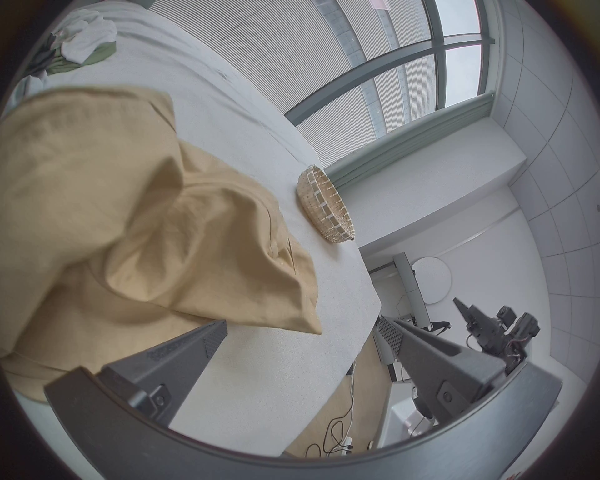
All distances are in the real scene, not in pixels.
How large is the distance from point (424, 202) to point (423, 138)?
753 mm

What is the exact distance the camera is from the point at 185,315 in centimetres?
11.8

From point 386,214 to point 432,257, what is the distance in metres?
1.124

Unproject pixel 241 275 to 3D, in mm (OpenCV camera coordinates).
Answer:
(-45, 28, 122)

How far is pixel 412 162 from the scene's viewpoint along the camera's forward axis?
1.561 m

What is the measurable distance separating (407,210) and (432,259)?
102.3cm

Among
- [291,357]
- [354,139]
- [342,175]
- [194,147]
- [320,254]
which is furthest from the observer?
[342,175]

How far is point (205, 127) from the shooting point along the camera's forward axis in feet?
0.790

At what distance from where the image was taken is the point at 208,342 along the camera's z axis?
70 mm

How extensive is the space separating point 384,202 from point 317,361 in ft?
6.097

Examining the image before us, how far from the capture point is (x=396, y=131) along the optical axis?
1322 millimetres

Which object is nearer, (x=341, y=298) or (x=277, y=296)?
(x=277, y=296)

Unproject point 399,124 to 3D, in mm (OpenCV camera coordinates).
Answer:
(1067, -1226, 1307)

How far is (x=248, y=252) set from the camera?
0.384ft

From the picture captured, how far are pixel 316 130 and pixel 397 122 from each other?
0.903m

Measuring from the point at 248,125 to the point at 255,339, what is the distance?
0.515 metres

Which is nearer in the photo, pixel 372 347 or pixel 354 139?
pixel 354 139

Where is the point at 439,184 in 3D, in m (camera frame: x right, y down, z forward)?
(1.556, -0.621, 1.387)

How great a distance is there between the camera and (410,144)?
1.434 m

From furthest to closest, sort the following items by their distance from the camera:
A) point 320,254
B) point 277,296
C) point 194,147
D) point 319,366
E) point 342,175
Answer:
point 342,175 > point 320,254 > point 319,366 > point 194,147 > point 277,296

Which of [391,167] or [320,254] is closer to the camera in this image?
[320,254]

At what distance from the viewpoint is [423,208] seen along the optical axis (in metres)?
1.472

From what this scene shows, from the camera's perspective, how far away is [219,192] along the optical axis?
0.112 meters
